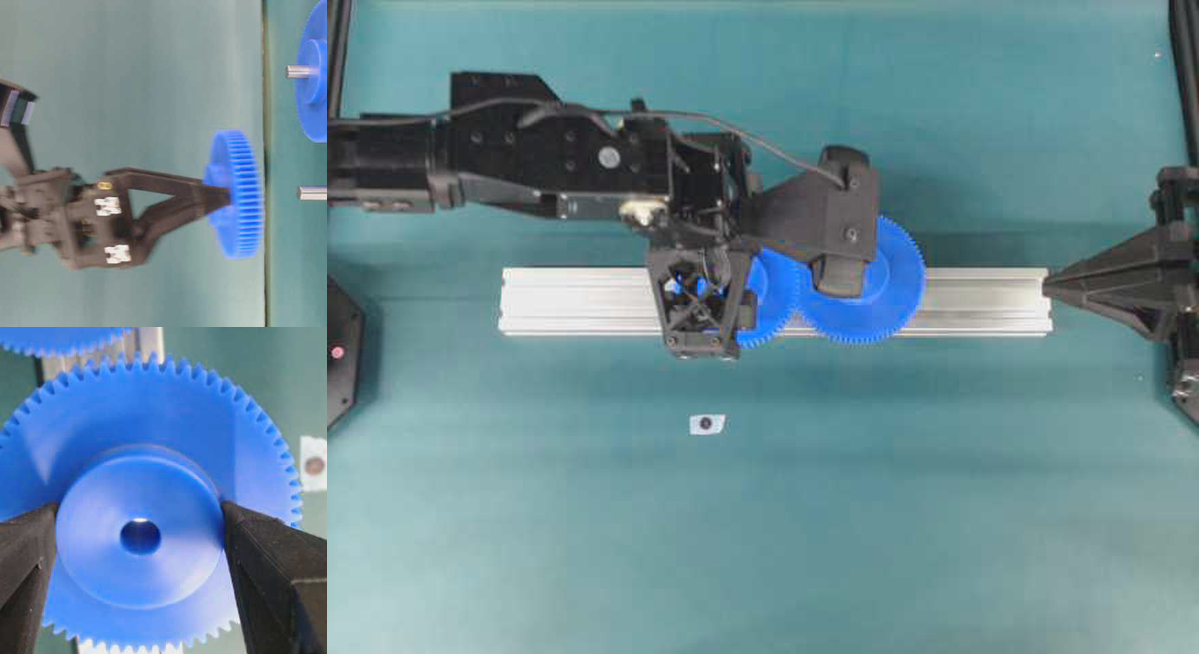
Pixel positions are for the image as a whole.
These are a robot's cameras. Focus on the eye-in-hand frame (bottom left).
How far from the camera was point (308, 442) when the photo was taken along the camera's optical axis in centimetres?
31.7

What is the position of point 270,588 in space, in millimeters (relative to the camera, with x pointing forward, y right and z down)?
(114, 22, 20)

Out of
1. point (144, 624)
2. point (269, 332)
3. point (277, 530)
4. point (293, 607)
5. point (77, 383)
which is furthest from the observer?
point (269, 332)

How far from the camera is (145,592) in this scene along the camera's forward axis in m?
0.166

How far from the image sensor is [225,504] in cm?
15.9

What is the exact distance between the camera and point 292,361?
30.3 centimetres

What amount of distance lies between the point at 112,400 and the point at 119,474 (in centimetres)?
2.4

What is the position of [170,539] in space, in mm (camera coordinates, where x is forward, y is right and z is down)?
(160, 2, 14)

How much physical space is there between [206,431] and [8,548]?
7.0 cm

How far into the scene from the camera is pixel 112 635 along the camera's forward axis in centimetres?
18.4

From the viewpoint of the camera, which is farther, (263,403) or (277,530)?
(263,403)

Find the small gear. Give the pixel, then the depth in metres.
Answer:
(141, 459), 0.150 metres

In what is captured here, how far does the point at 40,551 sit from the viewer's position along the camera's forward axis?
5.84 inches

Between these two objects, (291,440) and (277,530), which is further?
(291,440)

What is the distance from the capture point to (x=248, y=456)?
16.7 centimetres

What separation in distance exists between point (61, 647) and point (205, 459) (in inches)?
9.21

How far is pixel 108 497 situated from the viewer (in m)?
0.155
